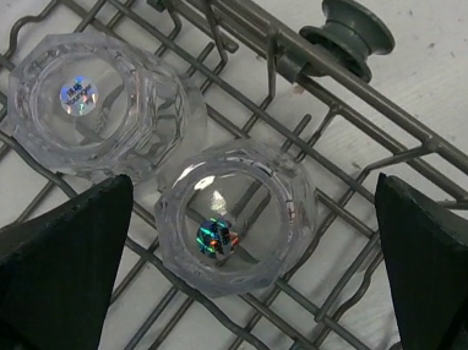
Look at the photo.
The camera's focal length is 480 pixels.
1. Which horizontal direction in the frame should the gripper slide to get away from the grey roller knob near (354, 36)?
left
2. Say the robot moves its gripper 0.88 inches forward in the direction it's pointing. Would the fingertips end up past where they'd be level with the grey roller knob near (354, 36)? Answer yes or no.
no
